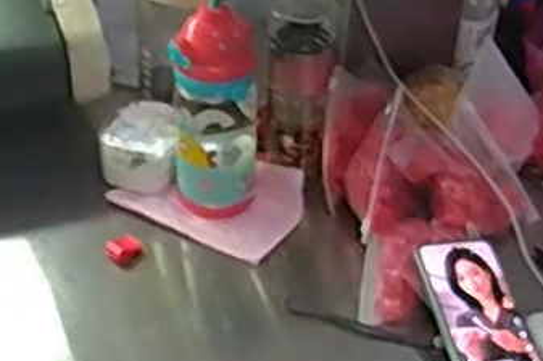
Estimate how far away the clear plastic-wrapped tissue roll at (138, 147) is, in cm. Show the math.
Edges: (140, 100), (141, 194)
Real size ≈ 9.4 cm
Size in the image = sqrt((141 - 140)^2 + (194 - 100)^2) = 94 px
Focal length ≈ 960 px
Distance = focal length * real size / size in the image = 960 * 9.4 / 94 = 96.0 cm
